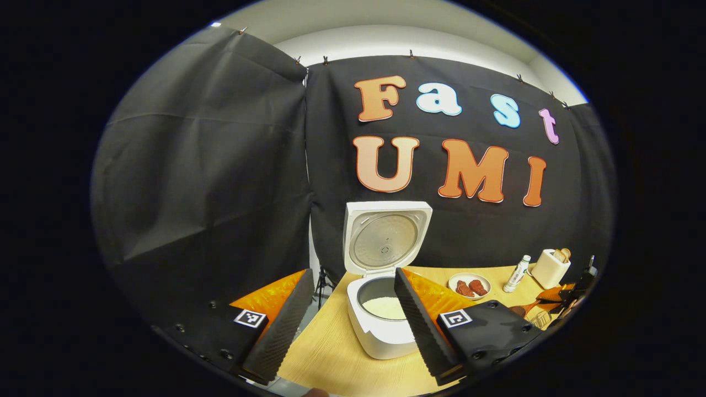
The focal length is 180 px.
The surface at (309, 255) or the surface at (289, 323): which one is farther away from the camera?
surface at (309, 255)

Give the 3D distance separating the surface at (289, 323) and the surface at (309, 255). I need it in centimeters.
106.0

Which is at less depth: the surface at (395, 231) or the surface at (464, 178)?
surface at (395, 231)

